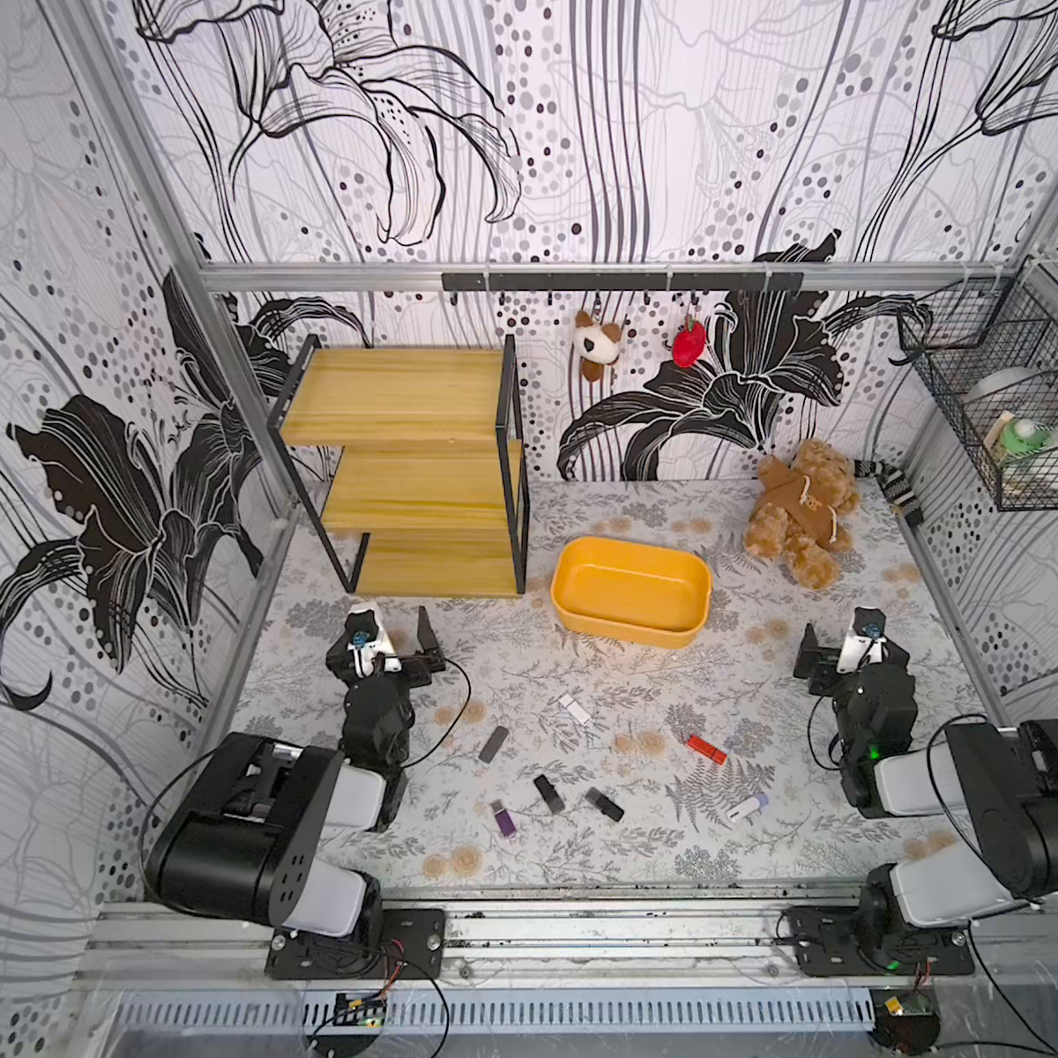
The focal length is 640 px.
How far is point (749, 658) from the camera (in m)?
0.997
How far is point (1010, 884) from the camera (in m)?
0.463
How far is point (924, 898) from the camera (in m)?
0.612
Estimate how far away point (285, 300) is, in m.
0.978
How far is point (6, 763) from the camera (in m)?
0.653
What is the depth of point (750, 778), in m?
0.879
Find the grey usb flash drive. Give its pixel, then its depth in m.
(496, 741), 0.922 m
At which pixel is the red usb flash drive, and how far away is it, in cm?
(702, 745), 90.3 cm
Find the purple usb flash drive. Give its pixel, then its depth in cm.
(504, 817), 84.7 cm
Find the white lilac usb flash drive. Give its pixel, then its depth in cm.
(750, 806), 85.1 cm
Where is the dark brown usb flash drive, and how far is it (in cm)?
(593, 795), 86.3 cm
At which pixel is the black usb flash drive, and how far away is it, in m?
(542, 784), 0.874 m
